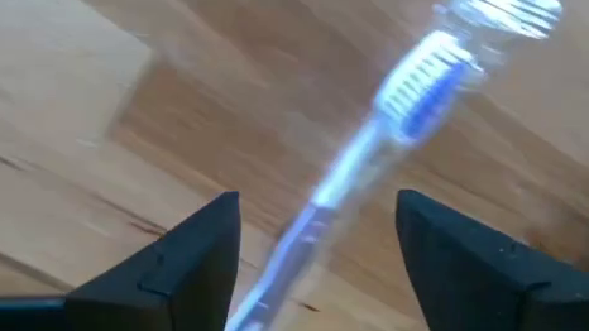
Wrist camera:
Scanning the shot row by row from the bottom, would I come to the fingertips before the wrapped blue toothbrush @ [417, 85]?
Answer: Yes
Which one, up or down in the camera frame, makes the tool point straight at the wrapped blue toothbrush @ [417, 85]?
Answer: Up
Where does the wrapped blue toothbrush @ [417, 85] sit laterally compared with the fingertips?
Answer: Right: 2.9 centimeters
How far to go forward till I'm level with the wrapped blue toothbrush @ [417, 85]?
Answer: 2.6 centimeters
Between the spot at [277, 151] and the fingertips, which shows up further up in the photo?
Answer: The spot at [277, 151]
